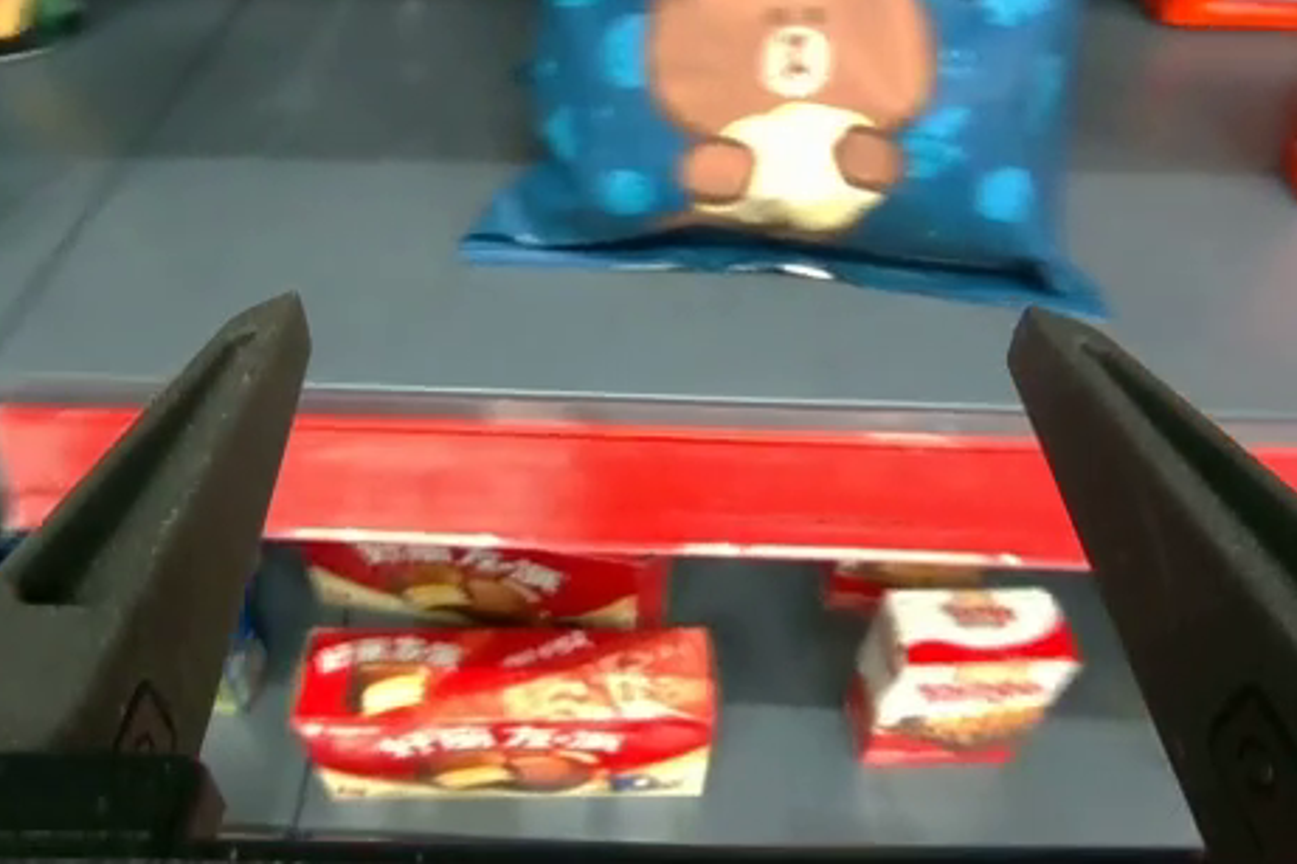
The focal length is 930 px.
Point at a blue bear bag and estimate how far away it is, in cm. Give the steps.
Position in the image: (803, 66)
Edges: (531, 66), (1066, 79)
Size in pixels = √((1066 - 531)² + (79 - 66)²) = 535 px
Real size ≈ 15.7 cm
Distance from the camera = focal length × real size / size in pixels = 930 × 15.7 / 535 = 27.3 cm
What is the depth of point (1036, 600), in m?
0.516
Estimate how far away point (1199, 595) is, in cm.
8.5
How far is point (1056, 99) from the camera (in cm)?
26.9
